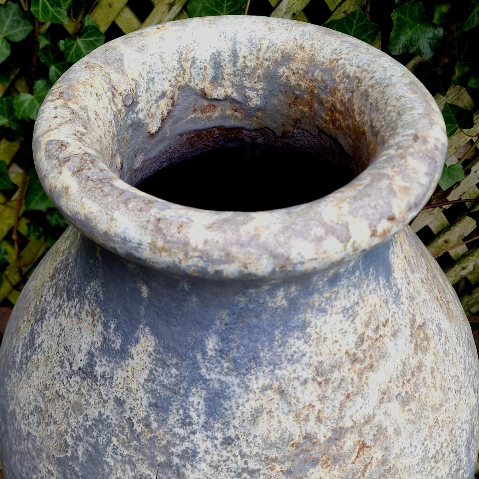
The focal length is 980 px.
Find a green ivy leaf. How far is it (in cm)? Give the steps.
Location: (356, 26)
Opposite edges: (326, 23), (378, 31)
Apparent size = sqrt((378 - 326)^2 + (31 - 23)^2) = 53 px
Actual size ≈ 4.8 cm
Distance from the camera = focal length * actual size / apparent size = 980 * 4.8 / 53 = 88.8 cm
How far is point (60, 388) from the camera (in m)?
0.605
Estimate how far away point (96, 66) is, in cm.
63.8
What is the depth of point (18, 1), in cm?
94.0
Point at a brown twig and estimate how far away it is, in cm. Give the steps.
Location: (16, 222)
Opposite edges: (19, 288), (24, 167)
Apparent size = sqrt((24 - 19)^2 + (288 - 167)^2) = 121 px
Actual size ≈ 13.0 cm
Distance from the camera = focal length * actual size / apparent size = 980 * 13.0 / 121 = 105.3 cm
